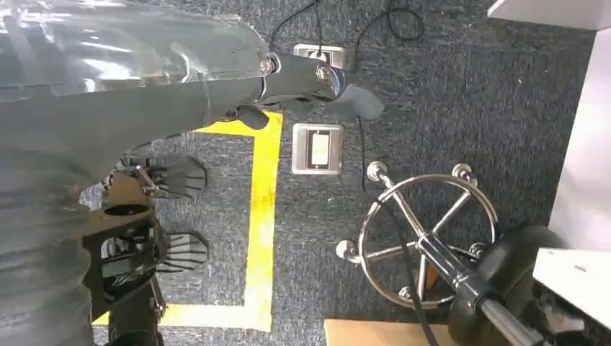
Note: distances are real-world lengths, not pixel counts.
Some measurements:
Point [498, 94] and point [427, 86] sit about 17.4 centimeters from each other.
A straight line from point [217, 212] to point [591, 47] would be 95.8 centimeters long.
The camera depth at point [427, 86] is 72.1 centimeters.
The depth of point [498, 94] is 73.1 centimeters.
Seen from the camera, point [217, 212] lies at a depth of 75.1 centimeters.
